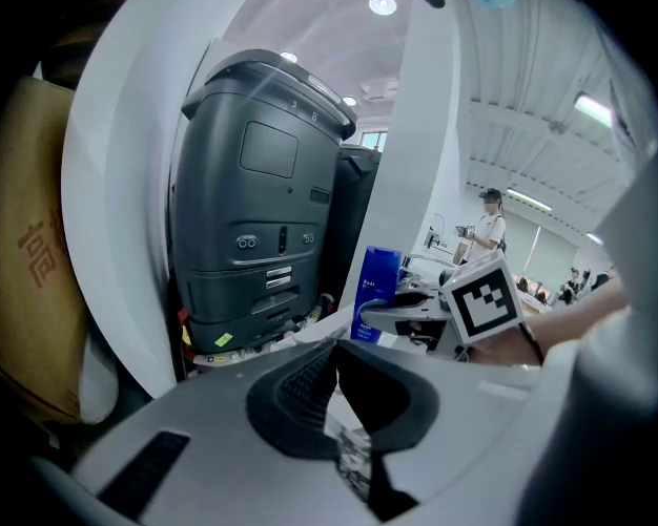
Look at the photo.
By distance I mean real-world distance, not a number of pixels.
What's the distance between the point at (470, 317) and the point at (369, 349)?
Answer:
about 0.115 metres
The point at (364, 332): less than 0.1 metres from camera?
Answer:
no
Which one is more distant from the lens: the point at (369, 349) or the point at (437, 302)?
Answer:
the point at (437, 302)
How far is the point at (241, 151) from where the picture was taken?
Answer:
about 0.295 metres
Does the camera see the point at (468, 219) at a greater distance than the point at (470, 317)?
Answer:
yes
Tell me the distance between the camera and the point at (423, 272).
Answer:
about 0.760 metres
